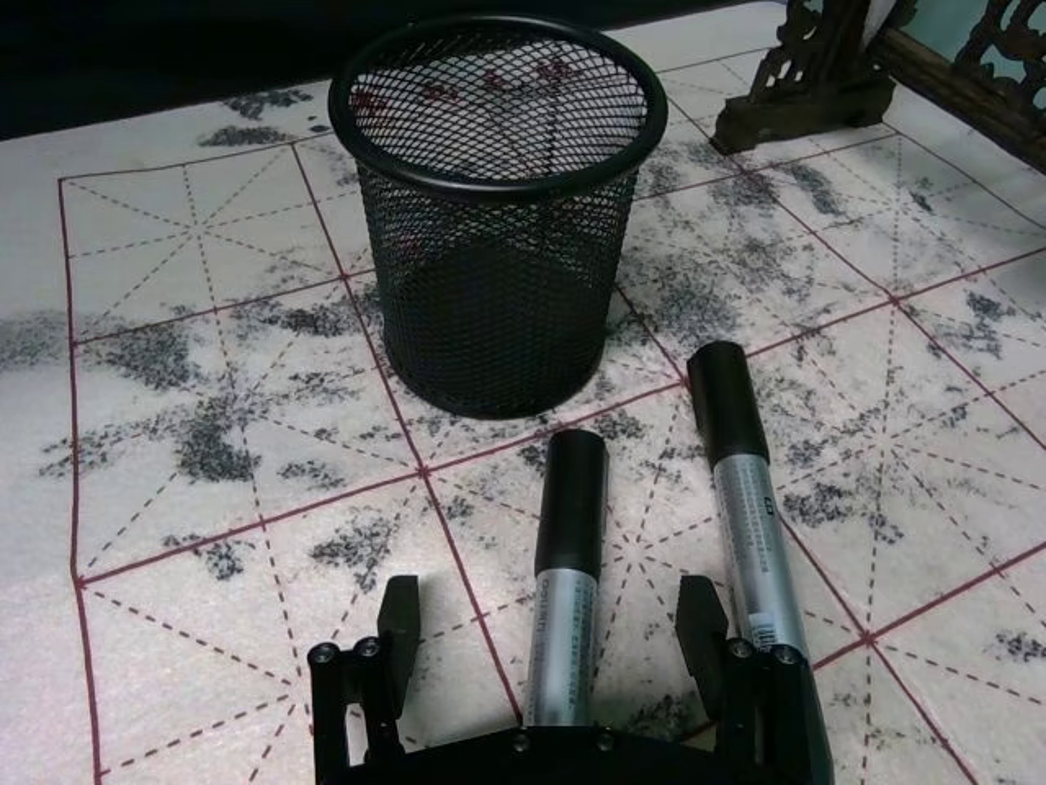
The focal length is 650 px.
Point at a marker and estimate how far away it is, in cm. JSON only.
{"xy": [567, 556], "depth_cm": 17.6}
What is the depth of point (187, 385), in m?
0.223
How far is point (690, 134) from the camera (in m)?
0.328
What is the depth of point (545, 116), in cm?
21.4
